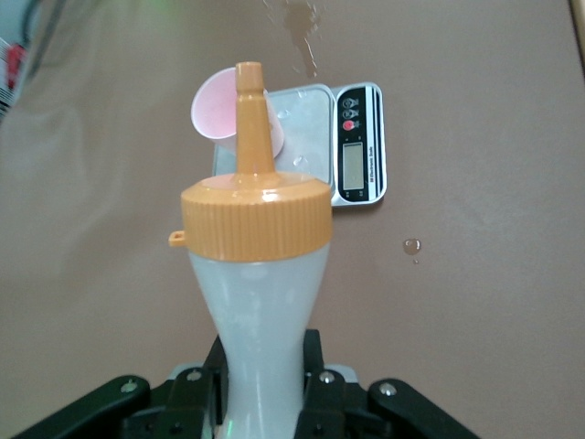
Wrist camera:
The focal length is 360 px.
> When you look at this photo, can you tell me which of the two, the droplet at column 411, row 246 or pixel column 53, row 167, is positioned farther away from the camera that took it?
Pixel column 53, row 167.
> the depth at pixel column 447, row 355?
32.7 centimetres.
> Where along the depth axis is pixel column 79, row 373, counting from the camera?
44.8 centimetres.
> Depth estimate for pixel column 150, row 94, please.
54.8 centimetres.
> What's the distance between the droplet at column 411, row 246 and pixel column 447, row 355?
10.8 centimetres.
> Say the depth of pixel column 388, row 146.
40.2 centimetres.
